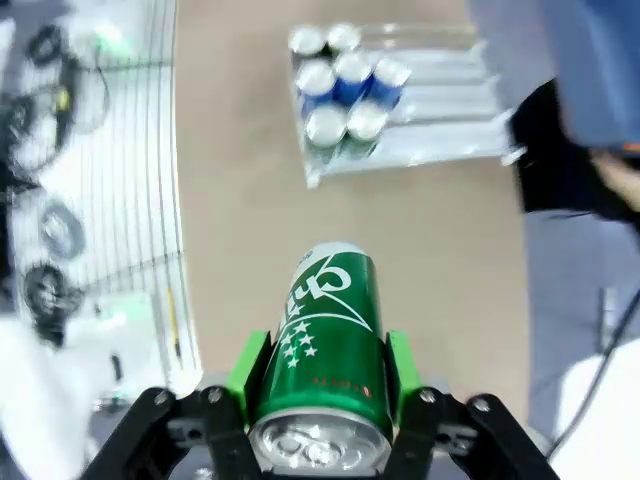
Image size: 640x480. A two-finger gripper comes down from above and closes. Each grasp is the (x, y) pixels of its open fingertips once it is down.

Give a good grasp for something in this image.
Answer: [[363, 98], [379, 157]]

